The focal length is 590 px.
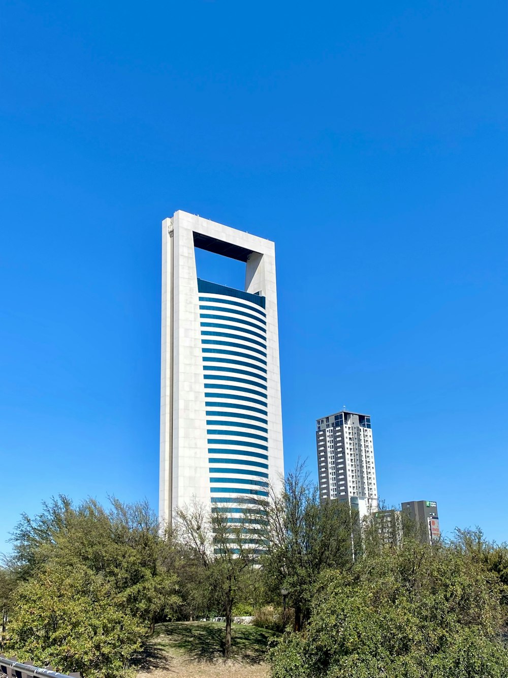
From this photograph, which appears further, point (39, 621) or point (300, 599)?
point (300, 599)

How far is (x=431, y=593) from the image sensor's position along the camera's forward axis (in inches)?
892

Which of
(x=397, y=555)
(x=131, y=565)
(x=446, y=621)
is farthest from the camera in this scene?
(x=131, y=565)

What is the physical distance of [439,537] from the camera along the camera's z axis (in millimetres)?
45438

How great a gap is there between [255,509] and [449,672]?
26.2 meters

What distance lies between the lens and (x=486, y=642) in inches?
719

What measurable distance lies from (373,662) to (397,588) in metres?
5.59

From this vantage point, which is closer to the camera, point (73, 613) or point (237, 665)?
point (73, 613)

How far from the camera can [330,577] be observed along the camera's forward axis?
96.6ft

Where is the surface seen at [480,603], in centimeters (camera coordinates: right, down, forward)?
(877, 1025, 2277)

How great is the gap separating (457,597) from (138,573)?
60.1 feet

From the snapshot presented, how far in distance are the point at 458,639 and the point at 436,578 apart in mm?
6008

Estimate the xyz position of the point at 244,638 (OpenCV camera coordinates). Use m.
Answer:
(-0.67, 21.45, 42.19)

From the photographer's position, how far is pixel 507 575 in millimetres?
45594

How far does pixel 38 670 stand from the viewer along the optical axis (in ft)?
34.5

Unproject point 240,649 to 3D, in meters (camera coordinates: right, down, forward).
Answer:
(-0.90, 20.72, 39.28)

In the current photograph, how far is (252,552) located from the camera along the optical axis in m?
42.1

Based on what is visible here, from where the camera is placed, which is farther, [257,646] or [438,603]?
[257,646]

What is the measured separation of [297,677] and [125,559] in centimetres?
1636

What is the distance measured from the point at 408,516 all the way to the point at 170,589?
97.7 ft

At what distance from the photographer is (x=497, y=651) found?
17.7 meters

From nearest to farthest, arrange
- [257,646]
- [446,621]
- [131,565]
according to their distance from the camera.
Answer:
[446,621], [131,565], [257,646]

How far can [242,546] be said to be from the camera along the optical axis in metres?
43.1
